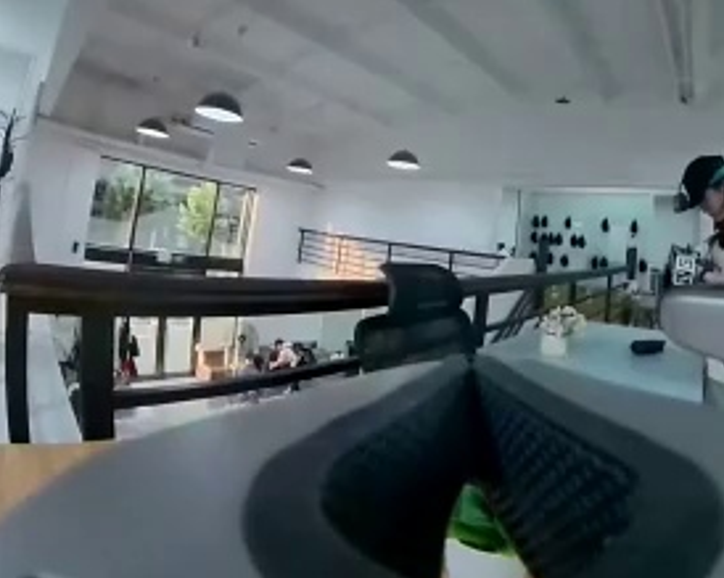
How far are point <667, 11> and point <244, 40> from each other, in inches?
approximately 198.9 inches
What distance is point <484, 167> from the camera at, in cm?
approximately 570.1 centimetres
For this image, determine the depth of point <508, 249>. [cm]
approximately 562.3 centimetres
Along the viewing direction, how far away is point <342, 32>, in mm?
approximately 4297 millimetres
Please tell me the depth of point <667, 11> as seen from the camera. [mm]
approximately 2170 millimetres
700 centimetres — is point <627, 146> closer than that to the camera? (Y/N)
Y
